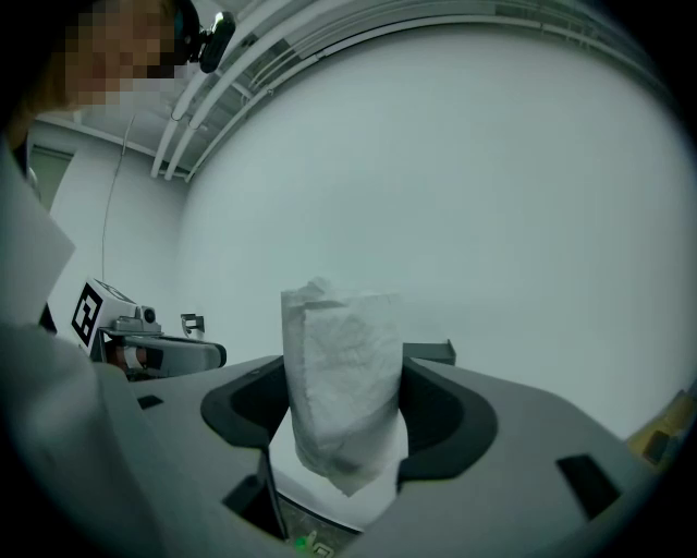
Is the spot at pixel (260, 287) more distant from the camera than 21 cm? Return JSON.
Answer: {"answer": true}
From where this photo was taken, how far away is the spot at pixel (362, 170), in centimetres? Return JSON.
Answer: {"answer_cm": 40.1}
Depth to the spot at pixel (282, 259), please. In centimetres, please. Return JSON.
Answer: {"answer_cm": 49.2}
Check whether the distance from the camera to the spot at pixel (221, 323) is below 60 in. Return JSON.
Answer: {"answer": true}
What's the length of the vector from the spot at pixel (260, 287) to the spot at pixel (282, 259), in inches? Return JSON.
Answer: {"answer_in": 5.4}
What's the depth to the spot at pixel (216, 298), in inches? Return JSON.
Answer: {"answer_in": 27.4}
